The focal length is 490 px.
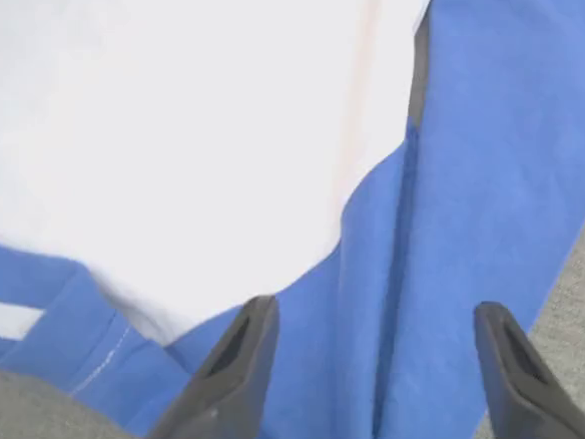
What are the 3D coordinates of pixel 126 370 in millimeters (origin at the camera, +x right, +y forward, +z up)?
(-50, 153, -46)

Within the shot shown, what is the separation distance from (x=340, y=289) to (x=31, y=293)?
9.3cm

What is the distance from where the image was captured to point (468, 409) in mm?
132

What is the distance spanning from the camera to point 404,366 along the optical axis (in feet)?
0.45

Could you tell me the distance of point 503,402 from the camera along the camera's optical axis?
77 millimetres

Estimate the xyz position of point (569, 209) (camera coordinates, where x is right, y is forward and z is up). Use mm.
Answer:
(92, 155, 3)

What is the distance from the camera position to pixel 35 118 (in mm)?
210

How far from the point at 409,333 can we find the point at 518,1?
14.1 centimetres

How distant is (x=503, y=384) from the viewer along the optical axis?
78mm

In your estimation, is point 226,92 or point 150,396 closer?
point 150,396

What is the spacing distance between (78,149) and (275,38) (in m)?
0.09

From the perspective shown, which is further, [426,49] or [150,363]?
[426,49]

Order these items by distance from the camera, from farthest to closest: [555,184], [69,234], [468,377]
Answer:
[69,234]
[555,184]
[468,377]

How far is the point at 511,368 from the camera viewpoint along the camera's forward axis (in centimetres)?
8.0

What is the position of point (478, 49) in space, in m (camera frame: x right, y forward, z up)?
(0.069, 0.183, 0.063)

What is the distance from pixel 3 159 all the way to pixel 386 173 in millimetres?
147

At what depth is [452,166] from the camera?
0.16 metres

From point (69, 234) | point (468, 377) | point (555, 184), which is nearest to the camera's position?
point (468, 377)

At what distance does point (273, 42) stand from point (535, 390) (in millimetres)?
174

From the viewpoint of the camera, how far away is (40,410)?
0.546 feet

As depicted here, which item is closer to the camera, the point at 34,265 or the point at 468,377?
the point at 468,377

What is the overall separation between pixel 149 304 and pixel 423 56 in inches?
5.34

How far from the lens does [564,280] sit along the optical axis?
0.15 m
